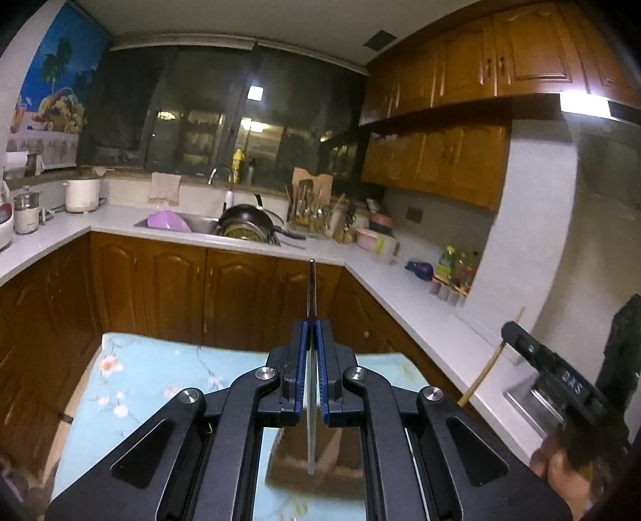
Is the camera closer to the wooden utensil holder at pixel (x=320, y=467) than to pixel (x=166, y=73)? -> Yep.
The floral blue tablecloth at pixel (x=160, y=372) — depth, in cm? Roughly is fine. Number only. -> 40
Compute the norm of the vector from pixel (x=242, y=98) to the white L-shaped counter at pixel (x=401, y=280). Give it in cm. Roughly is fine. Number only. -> 166
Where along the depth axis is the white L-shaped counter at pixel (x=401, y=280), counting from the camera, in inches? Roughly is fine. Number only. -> 47
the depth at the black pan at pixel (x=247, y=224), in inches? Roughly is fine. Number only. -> 49
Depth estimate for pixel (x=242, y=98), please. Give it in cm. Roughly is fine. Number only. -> 150
